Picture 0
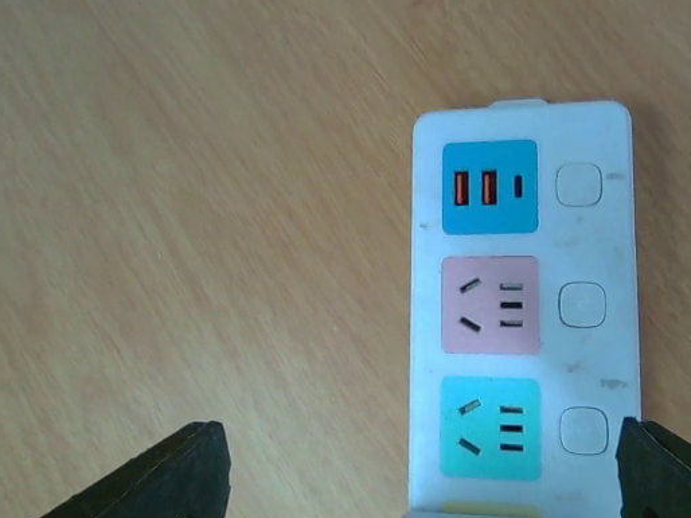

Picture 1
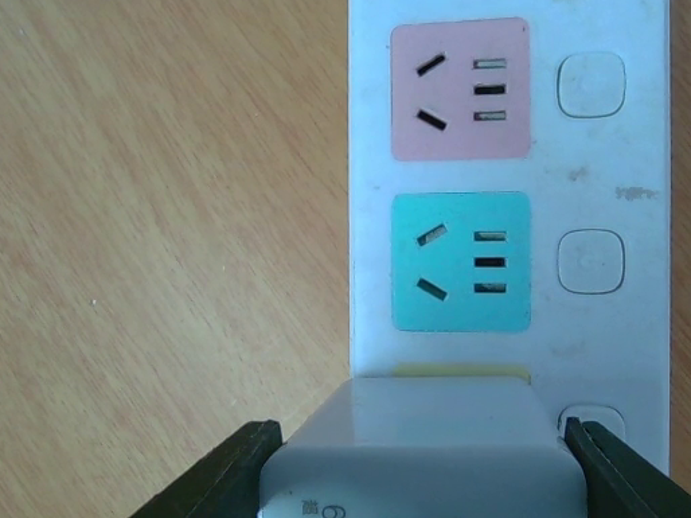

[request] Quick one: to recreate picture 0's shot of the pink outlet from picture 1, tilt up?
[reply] yes
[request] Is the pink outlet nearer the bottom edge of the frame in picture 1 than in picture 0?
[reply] no
